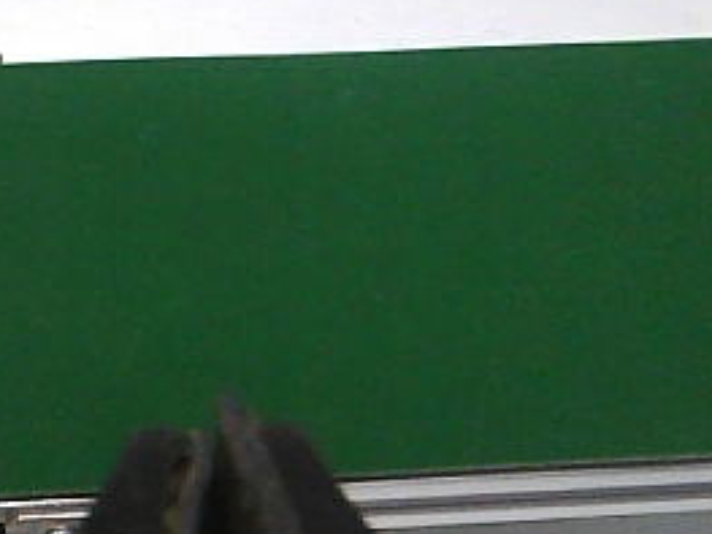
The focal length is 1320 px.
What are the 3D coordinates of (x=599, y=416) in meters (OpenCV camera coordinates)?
(0.057, 0.035, 0.325)

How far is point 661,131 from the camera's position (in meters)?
0.40

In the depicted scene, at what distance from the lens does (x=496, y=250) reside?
35.7 cm

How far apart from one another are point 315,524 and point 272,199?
26.7 cm

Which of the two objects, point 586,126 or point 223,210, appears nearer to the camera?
point 223,210

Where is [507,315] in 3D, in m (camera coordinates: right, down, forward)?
(0.038, 0.012, 0.343)

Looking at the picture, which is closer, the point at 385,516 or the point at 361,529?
the point at 361,529

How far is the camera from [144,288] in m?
0.34

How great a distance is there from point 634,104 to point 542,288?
3.26 inches

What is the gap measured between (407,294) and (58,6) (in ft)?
0.79

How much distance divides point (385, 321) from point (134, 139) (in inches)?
3.62

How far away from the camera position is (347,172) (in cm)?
37.1

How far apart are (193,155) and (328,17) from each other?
177 mm

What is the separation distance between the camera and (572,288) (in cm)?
35.1

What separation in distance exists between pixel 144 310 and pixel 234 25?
21.6 centimetres

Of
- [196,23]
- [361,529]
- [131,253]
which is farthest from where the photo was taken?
[196,23]

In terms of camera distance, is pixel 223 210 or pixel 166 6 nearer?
pixel 223 210

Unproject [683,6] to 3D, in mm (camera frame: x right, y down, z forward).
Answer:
(132, -106, 556)

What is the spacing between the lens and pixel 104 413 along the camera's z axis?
1.011ft

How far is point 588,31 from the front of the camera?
0.54 metres

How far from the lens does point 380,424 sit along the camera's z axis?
316 mm

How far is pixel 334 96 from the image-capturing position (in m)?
0.39

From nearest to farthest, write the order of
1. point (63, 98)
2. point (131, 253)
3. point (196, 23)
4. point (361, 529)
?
point (361, 529) → point (131, 253) → point (63, 98) → point (196, 23)
